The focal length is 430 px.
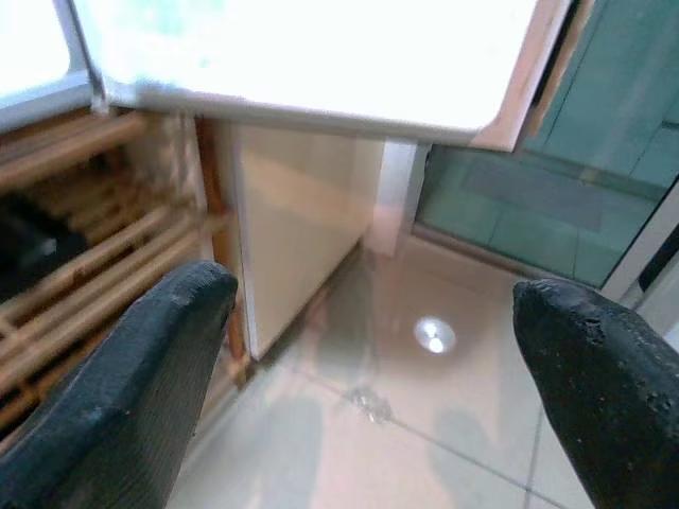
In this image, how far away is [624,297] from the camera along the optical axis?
1116 mm

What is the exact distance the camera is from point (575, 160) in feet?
3.407

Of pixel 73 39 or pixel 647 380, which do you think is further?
pixel 73 39

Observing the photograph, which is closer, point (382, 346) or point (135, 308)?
point (135, 308)

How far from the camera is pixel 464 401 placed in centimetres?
88.8

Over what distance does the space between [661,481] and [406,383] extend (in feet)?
2.948

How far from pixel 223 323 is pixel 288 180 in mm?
649

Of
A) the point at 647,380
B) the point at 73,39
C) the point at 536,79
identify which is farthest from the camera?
the point at 73,39

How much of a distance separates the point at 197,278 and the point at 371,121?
1.013ft

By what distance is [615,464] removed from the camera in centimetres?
6.9

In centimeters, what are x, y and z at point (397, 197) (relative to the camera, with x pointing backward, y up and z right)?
(-114.7, 13.8, 15.3)

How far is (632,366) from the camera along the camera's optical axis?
0.211ft

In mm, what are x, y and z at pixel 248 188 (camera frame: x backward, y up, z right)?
(-627, 90, -133)

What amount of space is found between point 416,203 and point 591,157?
0.453 meters

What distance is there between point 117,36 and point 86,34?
1.77 inches

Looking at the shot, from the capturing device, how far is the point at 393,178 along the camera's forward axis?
1.121 m

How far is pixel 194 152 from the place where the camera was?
55.4 cm

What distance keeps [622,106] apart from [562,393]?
1.080 m

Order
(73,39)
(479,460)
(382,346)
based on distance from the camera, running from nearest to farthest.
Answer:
(73,39) < (479,460) < (382,346)

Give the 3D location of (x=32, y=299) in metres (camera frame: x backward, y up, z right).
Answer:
(-0.482, -0.056, -0.346)

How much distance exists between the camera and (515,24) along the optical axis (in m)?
0.304

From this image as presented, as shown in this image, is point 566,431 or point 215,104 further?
point 215,104

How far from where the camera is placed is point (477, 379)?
927 millimetres
